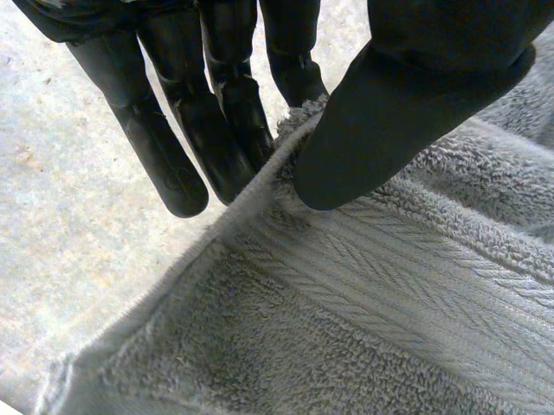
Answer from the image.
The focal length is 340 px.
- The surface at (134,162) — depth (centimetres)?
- 68.0 centimetres
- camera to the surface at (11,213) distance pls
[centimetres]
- 59.4 centimetres
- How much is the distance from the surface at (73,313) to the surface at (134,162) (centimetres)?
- 32.0 centimetres
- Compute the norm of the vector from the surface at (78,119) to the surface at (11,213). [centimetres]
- 20.4 centimetres
